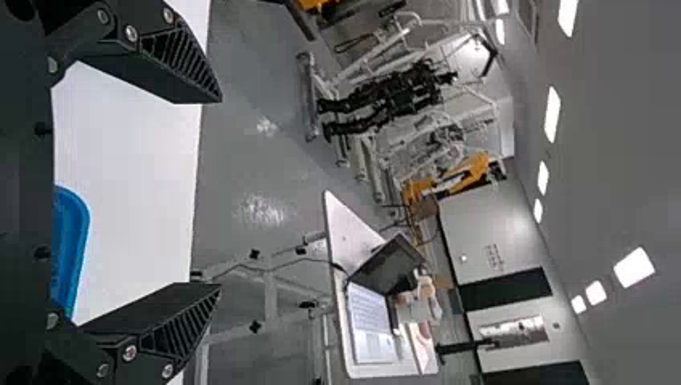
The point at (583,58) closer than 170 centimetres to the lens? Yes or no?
no
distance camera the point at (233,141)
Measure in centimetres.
approximately 212.7 centimetres
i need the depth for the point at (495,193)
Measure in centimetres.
approximately 733.4 centimetres
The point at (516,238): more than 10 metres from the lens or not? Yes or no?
no
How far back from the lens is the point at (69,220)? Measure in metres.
approximately 0.289 metres
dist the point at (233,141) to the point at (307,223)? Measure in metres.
approximately 0.859 metres
